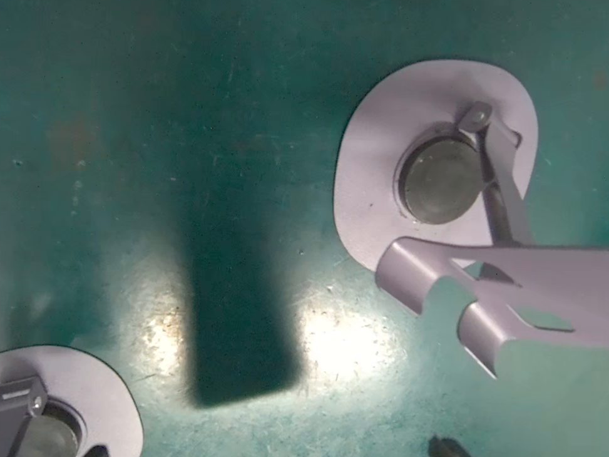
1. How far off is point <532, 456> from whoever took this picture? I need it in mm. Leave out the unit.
251
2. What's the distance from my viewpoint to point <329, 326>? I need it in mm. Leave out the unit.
189
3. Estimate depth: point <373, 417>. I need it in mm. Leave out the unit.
214
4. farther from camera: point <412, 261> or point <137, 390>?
point <137, 390>
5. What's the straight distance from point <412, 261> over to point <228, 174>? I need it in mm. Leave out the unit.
72
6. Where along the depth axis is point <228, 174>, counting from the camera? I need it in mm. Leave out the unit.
154
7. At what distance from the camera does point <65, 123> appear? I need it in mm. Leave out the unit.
135
